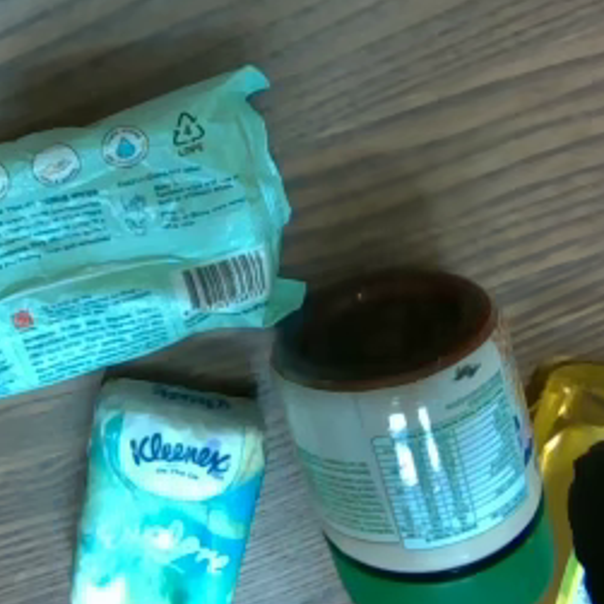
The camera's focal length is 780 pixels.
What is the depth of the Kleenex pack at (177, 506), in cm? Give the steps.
True size ≈ 5.2 cm
Edges: (84, 493), (253, 518)
Size in the image = √((253 - 84)² + (518 - 493)²) = 171 px
Distance = focal length × true size / size in the image = 780 × 5.2 / 171 = 23.7 cm
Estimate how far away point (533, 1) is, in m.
0.235
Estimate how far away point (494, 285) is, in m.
0.258
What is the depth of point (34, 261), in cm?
21.6
